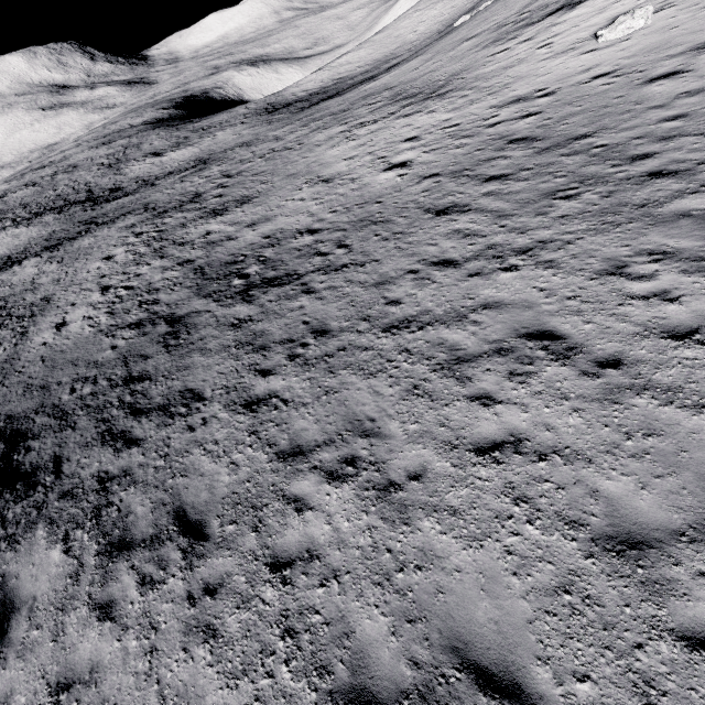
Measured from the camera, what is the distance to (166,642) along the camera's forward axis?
231 inches

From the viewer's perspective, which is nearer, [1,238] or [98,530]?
[98,530]

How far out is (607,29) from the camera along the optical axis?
15656 mm

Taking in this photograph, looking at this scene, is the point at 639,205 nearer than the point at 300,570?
No

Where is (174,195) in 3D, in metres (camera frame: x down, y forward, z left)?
(-13.74, 30.84, 15.57)

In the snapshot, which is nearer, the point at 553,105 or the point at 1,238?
the point at 553,105

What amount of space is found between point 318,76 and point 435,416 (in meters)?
76.6

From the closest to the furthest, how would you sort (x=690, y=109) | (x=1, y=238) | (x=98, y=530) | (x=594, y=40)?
(x=98, y=530) → (x=690, y=109) → (x=594, y=40) → (x=1, y=238)

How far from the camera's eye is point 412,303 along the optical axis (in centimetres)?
971

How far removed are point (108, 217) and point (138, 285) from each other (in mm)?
21470

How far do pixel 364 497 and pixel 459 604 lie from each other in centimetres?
218

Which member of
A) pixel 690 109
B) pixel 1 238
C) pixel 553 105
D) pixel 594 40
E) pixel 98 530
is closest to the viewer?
pixel 98 530

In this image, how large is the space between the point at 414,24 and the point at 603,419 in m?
78.1

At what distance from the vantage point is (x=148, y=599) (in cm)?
649

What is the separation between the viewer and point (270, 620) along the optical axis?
5.58m

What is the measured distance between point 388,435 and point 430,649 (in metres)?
3.36

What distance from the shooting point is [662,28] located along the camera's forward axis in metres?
14.3

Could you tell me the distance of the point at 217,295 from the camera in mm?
14336

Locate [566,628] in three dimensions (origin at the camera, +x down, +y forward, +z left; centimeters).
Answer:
(344, 439, -267)

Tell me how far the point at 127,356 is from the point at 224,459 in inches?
308

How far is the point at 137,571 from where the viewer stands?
22.9ft

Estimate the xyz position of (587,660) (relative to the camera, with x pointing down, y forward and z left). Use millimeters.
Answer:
(3620, 4145, -2765)

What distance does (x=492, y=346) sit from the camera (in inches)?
305
